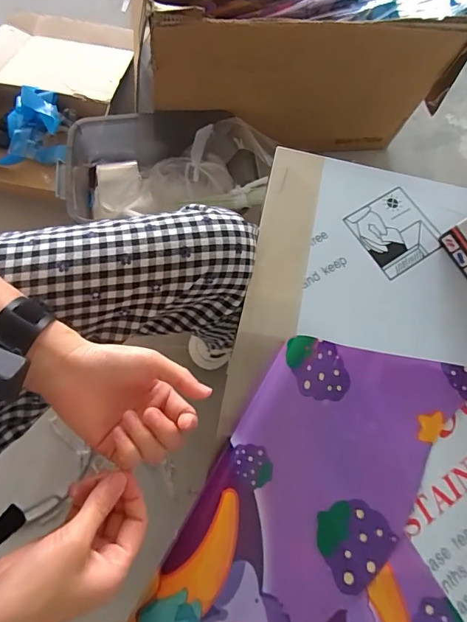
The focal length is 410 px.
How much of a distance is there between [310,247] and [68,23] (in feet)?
3.64

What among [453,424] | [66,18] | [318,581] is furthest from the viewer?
[66,18]

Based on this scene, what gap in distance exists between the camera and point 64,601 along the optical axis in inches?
11.49

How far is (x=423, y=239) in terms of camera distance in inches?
20.28

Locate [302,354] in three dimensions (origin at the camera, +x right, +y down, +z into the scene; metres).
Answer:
(0.068, 0.039, 0.441)

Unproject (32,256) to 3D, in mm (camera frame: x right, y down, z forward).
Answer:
(-188, -52, 367)

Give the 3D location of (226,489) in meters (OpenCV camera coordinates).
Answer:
(-0.009, 0.152, 0.398)

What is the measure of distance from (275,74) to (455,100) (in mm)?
718

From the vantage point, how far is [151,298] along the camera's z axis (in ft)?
1.33

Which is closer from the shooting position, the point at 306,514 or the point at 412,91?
the point at 306,514

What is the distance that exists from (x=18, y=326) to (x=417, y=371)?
401 mm

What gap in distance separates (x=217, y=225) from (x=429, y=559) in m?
0.37

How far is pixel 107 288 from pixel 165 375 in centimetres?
10.0

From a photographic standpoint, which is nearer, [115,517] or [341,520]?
[115,517]

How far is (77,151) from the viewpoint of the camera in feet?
2.76

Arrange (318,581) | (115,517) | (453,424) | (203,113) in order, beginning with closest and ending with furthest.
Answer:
1. (115,517)
2. (318,581)
3. (453,424)
4. (203,113)

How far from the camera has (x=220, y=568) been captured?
0.39 metres

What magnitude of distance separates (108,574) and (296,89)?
32.66 inches

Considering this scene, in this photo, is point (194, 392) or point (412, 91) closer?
point (194, 392)

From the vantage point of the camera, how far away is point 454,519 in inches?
17.92

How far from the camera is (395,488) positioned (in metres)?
0.45

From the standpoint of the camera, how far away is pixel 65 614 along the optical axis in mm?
294

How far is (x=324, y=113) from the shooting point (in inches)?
34.97
